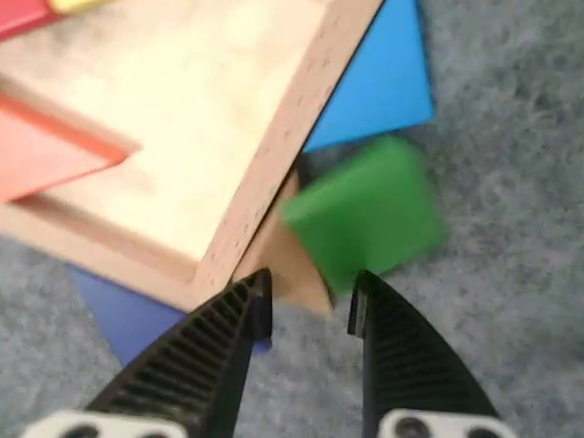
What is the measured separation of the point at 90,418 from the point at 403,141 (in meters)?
0.090

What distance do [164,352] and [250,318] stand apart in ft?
0.082

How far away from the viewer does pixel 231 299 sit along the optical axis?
11.3 cm

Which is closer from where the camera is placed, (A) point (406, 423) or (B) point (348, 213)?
(A) point (406, 423)

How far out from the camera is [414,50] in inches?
4.06

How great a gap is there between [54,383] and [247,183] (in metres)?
0.116

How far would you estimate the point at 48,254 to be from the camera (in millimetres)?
139

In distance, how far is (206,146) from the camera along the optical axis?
120 millimetres

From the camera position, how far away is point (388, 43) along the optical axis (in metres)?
0.103

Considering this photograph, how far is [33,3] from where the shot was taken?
9.8cm

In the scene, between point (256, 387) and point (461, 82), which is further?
point (256, 387)

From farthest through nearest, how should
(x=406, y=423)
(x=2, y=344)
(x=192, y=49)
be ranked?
(x=2, y=344) > (x=192, y=49) > (x=406, y=423)

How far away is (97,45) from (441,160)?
0.312ft

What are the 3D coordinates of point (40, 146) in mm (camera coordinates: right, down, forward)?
(-67, -19, 117)

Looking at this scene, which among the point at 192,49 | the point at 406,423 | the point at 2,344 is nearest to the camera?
the point at 406,423

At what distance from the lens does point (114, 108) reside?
0.117m

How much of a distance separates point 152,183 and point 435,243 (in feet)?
0.269

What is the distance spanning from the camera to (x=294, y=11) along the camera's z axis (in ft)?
0.339

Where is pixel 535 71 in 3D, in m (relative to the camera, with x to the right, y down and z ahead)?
(0.061, -0.037, 0.111)

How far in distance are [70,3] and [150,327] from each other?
0.090 m

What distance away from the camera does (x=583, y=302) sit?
14.2cm

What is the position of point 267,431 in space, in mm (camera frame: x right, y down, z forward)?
(-9, 82, 172)

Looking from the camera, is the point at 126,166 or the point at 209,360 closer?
the point at 209,360
